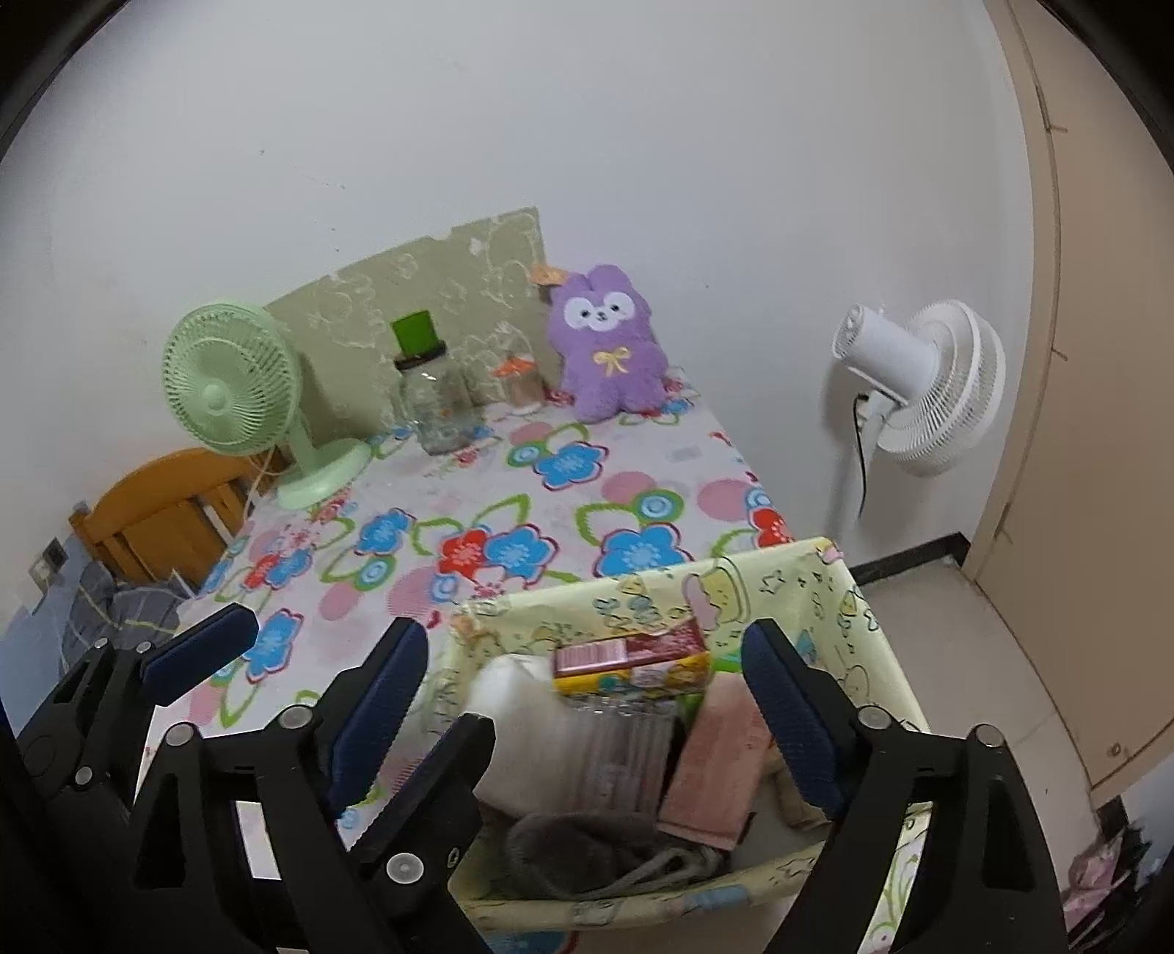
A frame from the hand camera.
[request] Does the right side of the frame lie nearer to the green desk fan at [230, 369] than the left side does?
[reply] No
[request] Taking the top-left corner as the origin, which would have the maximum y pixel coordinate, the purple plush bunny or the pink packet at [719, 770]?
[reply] The pink packet
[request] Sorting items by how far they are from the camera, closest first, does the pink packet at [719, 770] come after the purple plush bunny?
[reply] No
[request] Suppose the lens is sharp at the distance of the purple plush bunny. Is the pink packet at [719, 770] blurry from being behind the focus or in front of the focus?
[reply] In front of the focus
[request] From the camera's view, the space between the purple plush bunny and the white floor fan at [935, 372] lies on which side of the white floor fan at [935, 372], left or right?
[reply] Left
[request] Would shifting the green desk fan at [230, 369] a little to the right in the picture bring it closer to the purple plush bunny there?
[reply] Yes
